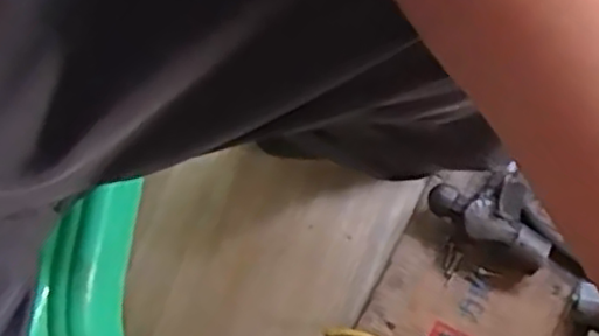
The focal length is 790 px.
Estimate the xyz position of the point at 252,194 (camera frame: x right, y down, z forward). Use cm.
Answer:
(-4.6, 2.6, 79.9)

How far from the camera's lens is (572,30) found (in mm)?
242

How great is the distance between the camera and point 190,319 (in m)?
0.77

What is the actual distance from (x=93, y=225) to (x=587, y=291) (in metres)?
0.44

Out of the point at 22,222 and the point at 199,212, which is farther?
the point at 199,212

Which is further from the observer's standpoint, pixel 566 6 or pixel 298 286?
pixel 298 286

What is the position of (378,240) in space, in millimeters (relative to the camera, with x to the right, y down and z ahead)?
(78, 71, 770)

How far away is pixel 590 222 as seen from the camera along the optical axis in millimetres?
248

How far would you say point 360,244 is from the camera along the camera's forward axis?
771 millimetres

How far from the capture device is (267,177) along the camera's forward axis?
80.0cm

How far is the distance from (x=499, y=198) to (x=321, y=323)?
20.4 centimetres

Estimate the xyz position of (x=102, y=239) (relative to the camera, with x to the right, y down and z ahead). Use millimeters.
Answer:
(-141, 51, 575)

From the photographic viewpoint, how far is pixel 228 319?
763 mm

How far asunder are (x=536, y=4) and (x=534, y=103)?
3.2 cm

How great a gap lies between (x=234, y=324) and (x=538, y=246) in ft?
0.97

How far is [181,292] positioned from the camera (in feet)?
2.54

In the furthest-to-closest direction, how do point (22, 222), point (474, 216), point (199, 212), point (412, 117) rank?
1. point (199, 212)
2. point (474, 216)
3. point (22, 222)
4. point (412, 117)

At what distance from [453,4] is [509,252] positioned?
0.49 metres

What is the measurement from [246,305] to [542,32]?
22.11 inches

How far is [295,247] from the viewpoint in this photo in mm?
778

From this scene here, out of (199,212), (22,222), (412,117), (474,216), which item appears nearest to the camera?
(412,117)

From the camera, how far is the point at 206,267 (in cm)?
78.0
